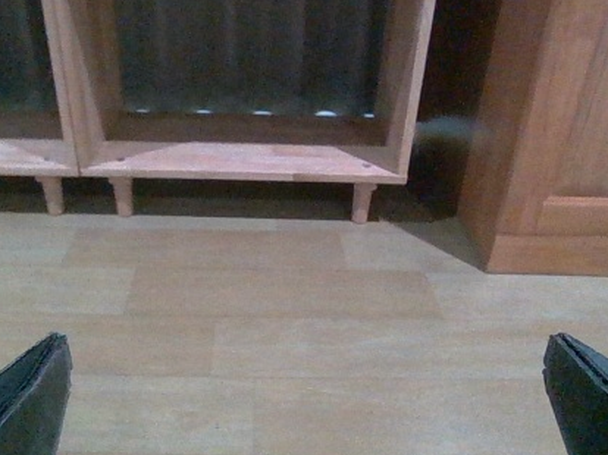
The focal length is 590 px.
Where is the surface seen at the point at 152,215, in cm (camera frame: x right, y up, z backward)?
(-29.0, 2.4, -109.6)

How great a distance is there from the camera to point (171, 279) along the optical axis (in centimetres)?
94.7

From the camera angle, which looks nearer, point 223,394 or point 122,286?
point 223,394

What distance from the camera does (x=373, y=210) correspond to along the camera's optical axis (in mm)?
1155

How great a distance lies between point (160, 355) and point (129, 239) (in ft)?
0.94

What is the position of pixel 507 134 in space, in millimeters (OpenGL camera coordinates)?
(327, 151, -973)

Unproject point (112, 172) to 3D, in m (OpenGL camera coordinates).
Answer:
(-0.367, 0.105, -1.092)

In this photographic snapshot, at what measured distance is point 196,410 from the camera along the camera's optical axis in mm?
734

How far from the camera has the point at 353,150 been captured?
3.960 ft

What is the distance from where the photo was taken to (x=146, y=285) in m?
0.93

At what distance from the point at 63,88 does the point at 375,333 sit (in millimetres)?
673

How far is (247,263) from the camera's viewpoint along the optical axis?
99.3 centimetres

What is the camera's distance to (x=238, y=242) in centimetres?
103.8

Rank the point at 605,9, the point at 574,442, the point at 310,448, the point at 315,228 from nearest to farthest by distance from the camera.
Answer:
the point at 574,442
the point at 310,448
the point at 605,9
the point at 315,228

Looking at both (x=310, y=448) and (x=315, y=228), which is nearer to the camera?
(x=310, y=448)

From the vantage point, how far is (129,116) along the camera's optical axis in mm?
1285

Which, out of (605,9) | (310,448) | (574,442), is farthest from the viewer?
(605,9)

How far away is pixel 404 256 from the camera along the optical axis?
3.422 feet

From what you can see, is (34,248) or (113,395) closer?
(113,395)

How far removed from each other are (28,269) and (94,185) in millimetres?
216

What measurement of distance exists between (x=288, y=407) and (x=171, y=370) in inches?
6.66

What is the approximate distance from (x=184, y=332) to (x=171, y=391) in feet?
0.36

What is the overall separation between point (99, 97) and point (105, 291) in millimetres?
429
